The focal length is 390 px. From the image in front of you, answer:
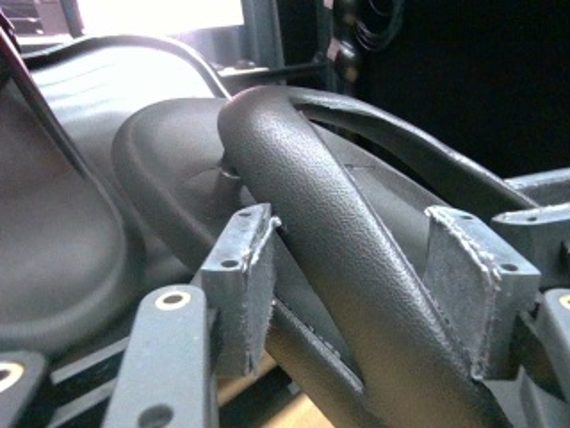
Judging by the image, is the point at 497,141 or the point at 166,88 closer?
the point at 166,88

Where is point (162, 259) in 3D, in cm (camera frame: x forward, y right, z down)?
(19.6, -6.0, 2.2)

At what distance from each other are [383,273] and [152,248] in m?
0.140

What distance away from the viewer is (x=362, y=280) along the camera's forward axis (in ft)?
0.283

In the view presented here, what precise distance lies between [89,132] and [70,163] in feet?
0.262

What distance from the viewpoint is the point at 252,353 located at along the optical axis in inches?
3.14

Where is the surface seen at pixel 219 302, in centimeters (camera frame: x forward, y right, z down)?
(7.3, -1.2, 1.6)

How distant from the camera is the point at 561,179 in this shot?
13.5cm

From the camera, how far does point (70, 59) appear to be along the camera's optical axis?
1.047 feet

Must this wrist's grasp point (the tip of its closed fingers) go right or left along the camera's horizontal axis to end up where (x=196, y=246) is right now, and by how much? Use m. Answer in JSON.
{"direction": "left", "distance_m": 0.045}

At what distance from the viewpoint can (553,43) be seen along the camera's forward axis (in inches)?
36.94

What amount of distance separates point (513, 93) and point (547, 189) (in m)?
1.127

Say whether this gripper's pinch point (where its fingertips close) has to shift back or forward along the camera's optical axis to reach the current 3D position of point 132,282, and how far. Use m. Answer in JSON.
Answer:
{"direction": "forward", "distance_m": 0.063}

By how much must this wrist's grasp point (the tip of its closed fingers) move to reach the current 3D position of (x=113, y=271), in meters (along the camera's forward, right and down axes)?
(0.060, -0.092, 0.017)

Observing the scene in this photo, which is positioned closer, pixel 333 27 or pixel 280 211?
pixel 280 211

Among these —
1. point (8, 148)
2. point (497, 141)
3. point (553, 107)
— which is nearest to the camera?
point (8, 148)

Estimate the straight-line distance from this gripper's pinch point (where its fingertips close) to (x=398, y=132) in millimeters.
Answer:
84

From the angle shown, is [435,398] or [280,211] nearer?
[435,398]

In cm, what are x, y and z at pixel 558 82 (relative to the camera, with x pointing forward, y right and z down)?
(95.7, 71.8, -34.4)

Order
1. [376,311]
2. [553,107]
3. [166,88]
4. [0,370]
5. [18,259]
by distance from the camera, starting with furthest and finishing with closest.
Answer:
1. [553,107]
2. [166,88]
3. [18,259]
4. [376,311]
5. [0,370]

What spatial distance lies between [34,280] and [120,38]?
259mm

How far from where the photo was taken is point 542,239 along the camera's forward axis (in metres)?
0.110

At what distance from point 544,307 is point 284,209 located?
0.060m

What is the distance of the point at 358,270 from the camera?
8.7 centimetres

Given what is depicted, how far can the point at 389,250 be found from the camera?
88 mm

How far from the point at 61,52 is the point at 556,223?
0.354 m

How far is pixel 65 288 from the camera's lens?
0.546ft
